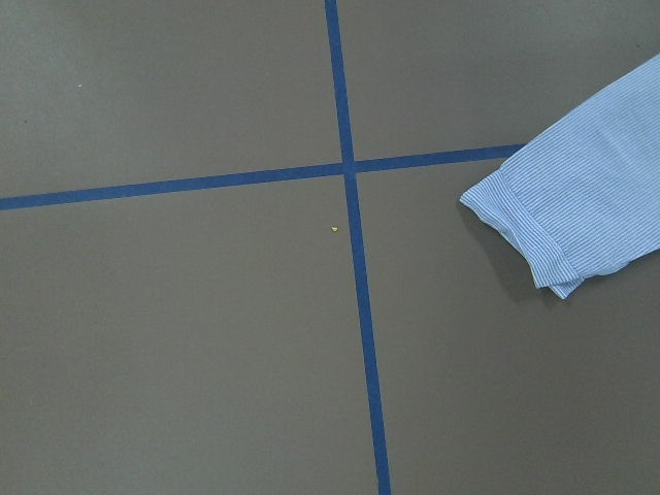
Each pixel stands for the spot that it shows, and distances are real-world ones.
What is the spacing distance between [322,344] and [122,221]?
7.68 inches

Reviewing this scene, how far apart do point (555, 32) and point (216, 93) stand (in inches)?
11.60

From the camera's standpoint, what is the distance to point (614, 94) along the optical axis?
0.404m

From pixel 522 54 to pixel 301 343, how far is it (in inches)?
12.13

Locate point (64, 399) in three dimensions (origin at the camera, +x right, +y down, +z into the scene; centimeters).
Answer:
(-21.7, 12.2, 39.0)

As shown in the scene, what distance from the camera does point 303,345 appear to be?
39.2 cm

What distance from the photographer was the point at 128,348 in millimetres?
392

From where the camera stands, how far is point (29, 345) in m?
0.392

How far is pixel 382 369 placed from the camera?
1.281 ft

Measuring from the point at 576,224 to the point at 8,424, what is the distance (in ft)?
1.618

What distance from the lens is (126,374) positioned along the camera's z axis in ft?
1.282

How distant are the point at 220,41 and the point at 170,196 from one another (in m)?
0.139

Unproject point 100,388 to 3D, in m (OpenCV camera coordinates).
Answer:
(-0.187, 0.112, 0.390)

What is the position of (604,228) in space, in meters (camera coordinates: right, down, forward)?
(0.226, -0.018, 0.394)

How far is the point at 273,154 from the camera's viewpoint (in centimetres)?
40.3

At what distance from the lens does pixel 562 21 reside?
1.347ft

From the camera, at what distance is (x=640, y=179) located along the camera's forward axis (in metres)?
0.400

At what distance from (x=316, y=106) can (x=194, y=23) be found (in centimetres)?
12.8
